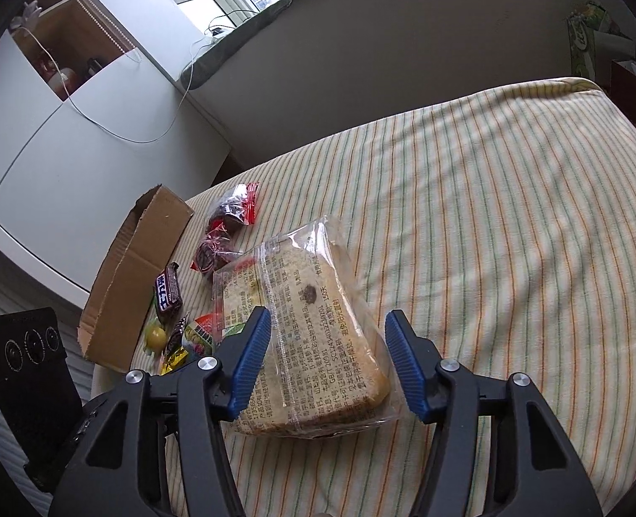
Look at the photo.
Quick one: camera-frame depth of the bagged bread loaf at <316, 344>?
11.1 cm
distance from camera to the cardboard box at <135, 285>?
26.1 cm
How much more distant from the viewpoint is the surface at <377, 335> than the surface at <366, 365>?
2.5 cm
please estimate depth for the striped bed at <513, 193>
12.2 cm
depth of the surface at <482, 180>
13.9 cm
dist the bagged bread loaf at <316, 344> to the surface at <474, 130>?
19.1 cm
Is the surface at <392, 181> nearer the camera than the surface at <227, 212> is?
yes
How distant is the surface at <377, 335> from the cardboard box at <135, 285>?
29.0 cm
